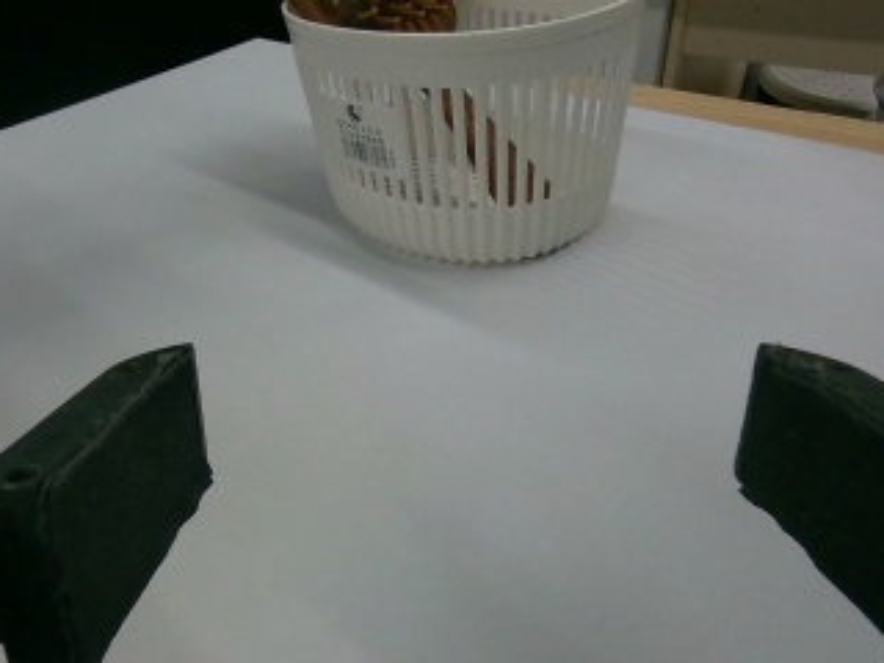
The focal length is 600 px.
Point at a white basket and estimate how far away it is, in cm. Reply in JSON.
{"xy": [462, 200], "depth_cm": 25.0}
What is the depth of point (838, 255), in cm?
25.8
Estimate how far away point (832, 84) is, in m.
1.616
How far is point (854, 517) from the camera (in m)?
0.074
